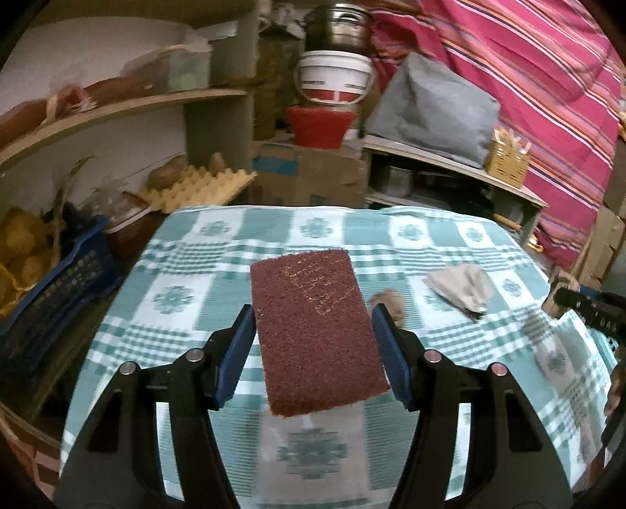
Of point (303,67) and point (175,89), which sits deeper in the scene?
A: point (303,67)
B: point (175,89)
Answer: A
Depth to point (168,212), please.
A: 51.0 centimeters
B: 8.7 centimeters
C: 15.7 centimeters
D: 28.3 centimeters
Answer: A
What is the Euclidean distance between point (434,234) and point (270,212)?
A: 28.7 centimeters
B: 59.1 centimeters
Answer: A
Estimate, in the real 3D scene, the distance from point (453,394) to point (303,67).
A: 166.9 centimeters
B: 104.5 centimeters
Answer: B
